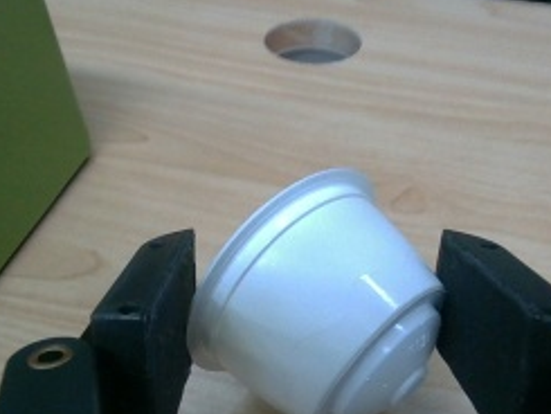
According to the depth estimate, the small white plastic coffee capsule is 77 millimetres from the camera.
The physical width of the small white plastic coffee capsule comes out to 38 millimetres.
